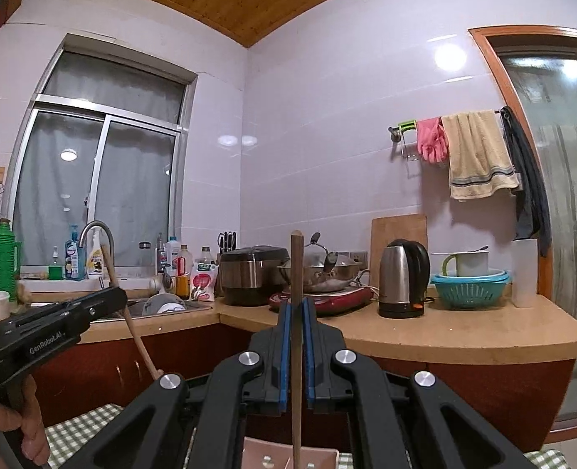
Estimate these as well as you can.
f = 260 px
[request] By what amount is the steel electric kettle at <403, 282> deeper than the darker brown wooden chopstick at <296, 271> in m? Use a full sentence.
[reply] Depth-wise, the steel electric kettle at <403, 282> exceeds the darker brown wooden chopstick at <296, 271> by 0.570m.
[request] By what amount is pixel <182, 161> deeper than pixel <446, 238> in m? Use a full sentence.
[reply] Depth-wise, pixel <182, 161> exceeds pixel <446, 238> by 0.579m.
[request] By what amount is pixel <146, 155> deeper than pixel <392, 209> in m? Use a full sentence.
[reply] Depth-wise, pixel <146, 155> exceeds pixel <392, 209> by 0.390m.
